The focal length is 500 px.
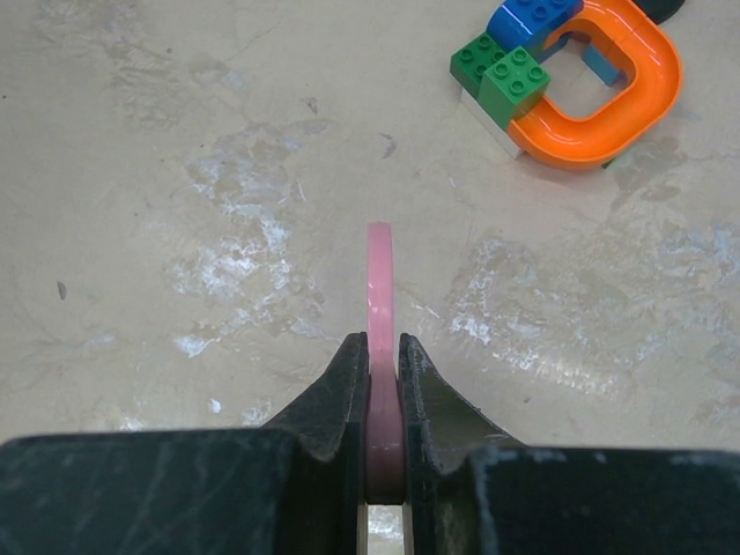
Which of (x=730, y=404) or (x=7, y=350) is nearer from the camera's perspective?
(x=730, y=404)

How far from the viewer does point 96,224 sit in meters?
0.394

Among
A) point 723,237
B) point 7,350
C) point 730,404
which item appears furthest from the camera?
point 7,350

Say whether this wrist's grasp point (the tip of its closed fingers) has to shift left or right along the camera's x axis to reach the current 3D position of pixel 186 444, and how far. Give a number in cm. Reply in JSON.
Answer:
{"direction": "left", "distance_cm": 1.6}

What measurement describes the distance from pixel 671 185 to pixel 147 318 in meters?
0.400

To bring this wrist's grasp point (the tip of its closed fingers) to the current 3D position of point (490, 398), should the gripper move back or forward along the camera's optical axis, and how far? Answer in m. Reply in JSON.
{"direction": "forward", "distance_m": 0.196}

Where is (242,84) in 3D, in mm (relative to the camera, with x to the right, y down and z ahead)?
(-102, -154, 407)

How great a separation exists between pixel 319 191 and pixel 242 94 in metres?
0.105

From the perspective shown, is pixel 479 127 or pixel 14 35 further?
pixel 14 35

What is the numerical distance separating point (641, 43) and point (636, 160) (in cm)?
8.1

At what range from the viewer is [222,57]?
41.3 centimetres

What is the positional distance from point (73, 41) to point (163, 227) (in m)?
0.188

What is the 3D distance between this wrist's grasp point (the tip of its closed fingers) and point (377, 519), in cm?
6.2

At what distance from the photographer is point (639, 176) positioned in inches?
14.35

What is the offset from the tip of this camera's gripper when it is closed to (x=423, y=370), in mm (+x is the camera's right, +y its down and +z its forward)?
(8, -7, -35)

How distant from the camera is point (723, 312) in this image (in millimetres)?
341

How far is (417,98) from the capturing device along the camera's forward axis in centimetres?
39.1

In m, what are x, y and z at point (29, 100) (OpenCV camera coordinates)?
(-0.279, -0.145, 0.420)

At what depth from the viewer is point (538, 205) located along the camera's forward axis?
367 millimetres

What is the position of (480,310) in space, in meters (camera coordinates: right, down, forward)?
(0.079, 0.024, 0.356)

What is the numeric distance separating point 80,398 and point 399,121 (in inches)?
12.32

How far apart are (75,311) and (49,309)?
0.021m

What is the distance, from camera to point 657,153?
14.44 inches

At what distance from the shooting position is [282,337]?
1.195ft

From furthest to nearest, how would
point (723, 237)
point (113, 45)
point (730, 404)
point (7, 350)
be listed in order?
1. point (113, 45)
2. point (7, 350)
3. point (723, 237)
4. point (730, 404)

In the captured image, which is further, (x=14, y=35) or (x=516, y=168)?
(x=14, y=35)

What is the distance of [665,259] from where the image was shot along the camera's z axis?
351mm
